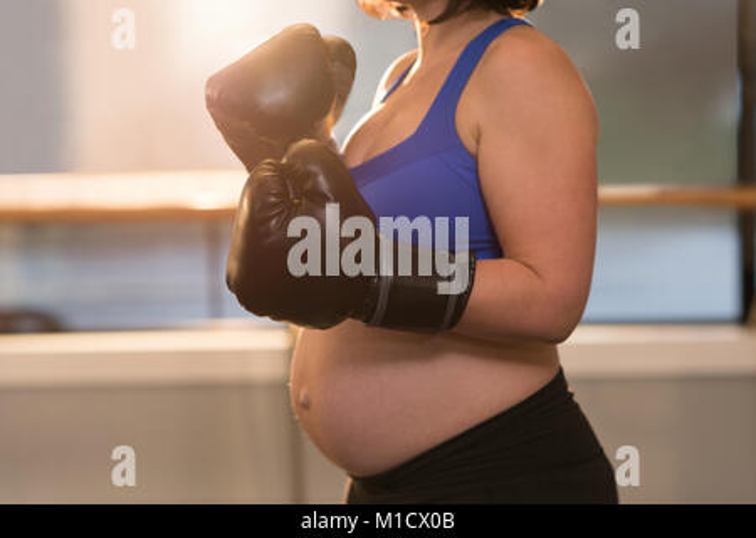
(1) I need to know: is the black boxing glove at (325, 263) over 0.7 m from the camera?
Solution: yep
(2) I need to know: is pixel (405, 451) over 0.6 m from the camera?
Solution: yep
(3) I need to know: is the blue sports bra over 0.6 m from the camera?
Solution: yep
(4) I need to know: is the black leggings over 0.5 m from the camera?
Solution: yep
